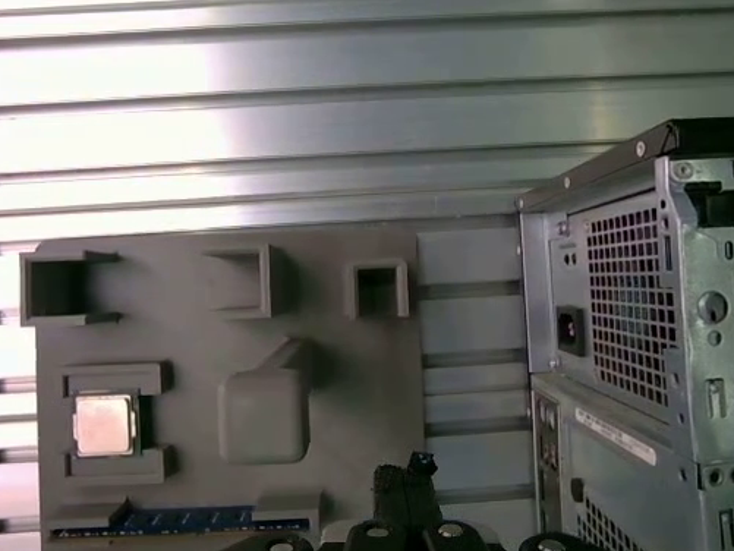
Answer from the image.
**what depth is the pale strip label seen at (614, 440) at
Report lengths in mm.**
223

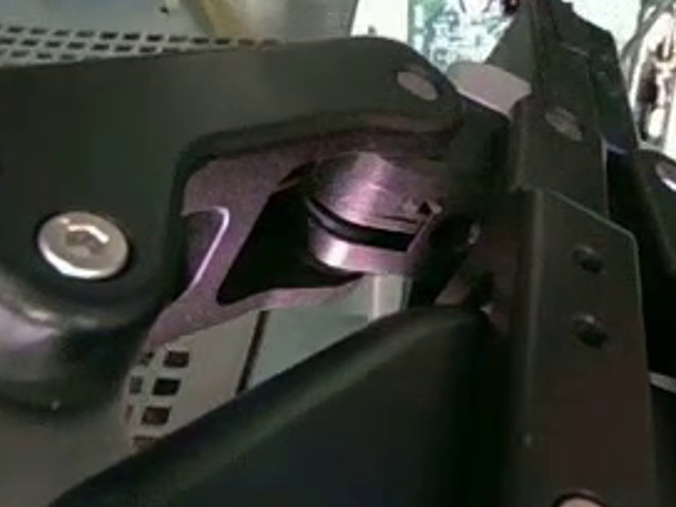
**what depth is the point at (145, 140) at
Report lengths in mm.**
87

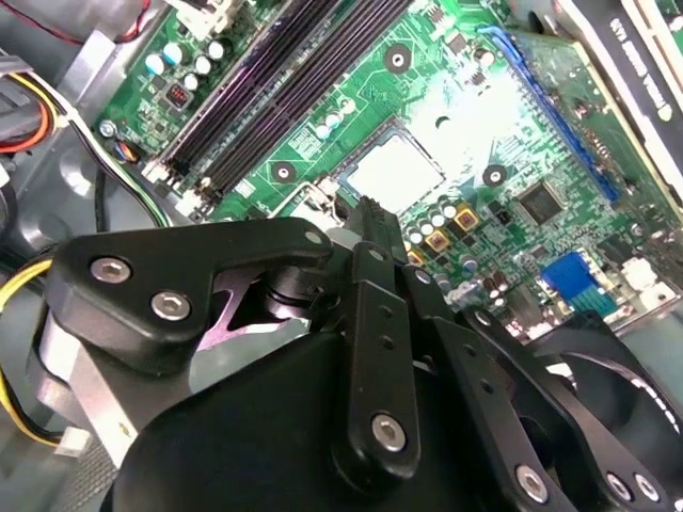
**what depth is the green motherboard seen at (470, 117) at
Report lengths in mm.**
196

